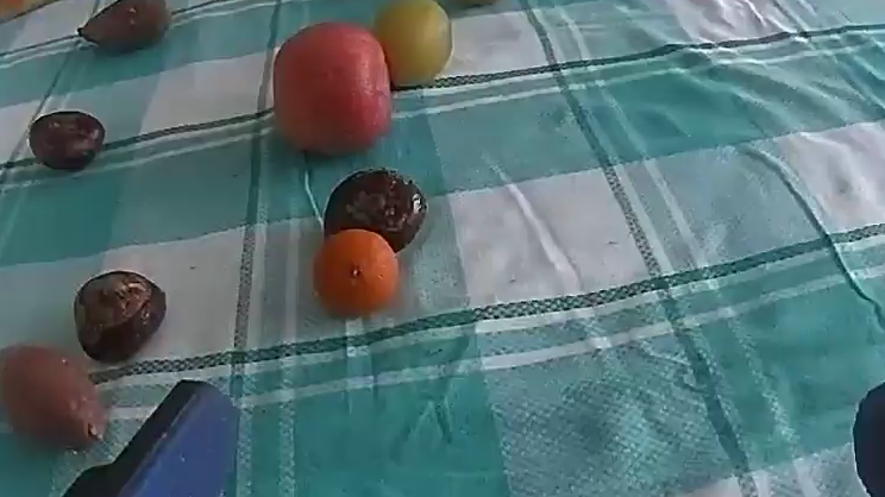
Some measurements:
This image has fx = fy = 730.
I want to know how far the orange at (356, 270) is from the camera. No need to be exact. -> That's 11 inches.
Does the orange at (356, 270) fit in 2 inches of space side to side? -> Yes
